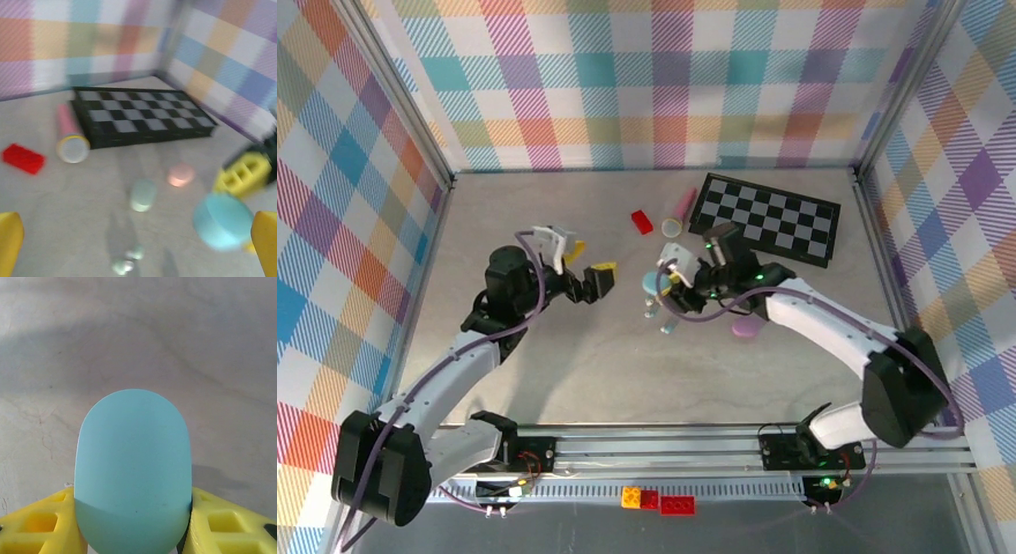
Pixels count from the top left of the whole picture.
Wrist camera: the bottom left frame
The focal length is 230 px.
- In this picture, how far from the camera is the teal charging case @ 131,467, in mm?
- 75mm
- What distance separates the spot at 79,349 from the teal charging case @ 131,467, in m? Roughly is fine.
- 0.30m
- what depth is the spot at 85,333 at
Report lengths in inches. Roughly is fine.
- 14in
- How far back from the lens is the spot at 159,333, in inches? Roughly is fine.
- 14in
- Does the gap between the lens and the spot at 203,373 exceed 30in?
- No
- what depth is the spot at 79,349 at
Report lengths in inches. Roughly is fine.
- 13in
